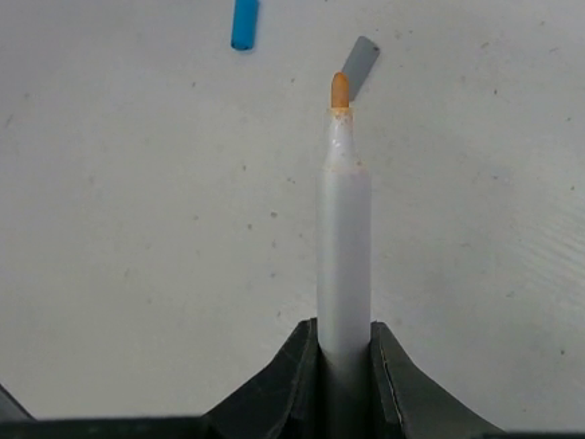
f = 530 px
Is point column 175, row 293 in front of the orange pen at pixel column 344, row 228, as seen from the camera? Write 1 for yes and 0 for no. 0
Give me the depth of point column 142, row 67. Point column 142, row 67 appears at a camera distance of 34.4 centimeters.
Let me know the depth of point column 222, row 177. Measured from the camera, point column 222, row 177 is 30.3 centimeters away.
Let me know whether point column 264, row 227 is farther from the camera than 20 centimeters. Write 1 for yes and 0 for no. 1
